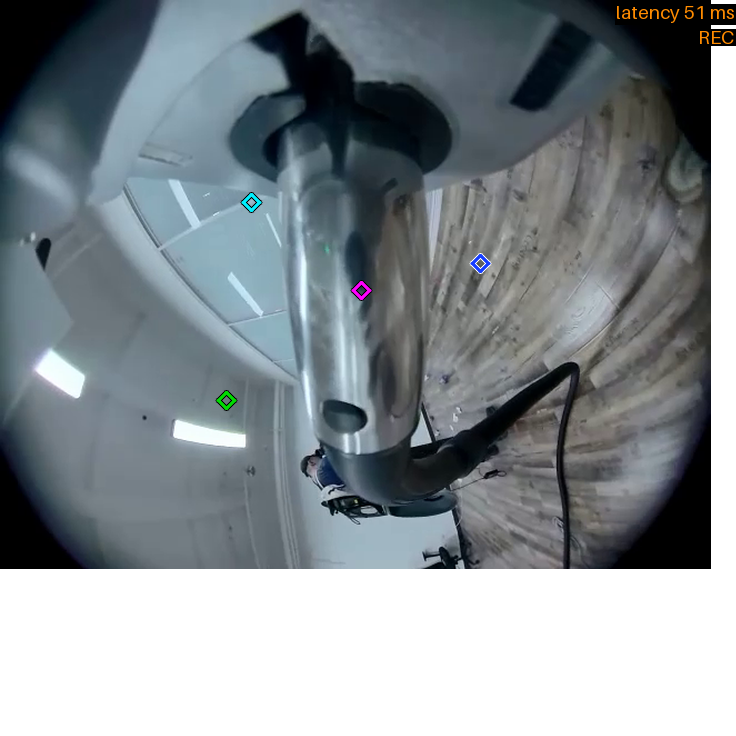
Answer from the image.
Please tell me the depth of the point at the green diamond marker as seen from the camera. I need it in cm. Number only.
225.1
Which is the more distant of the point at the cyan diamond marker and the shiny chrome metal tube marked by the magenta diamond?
point at the cyan diamond marker
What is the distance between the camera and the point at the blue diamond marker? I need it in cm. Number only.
94.8
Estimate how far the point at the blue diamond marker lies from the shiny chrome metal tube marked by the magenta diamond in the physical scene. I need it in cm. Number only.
124.5
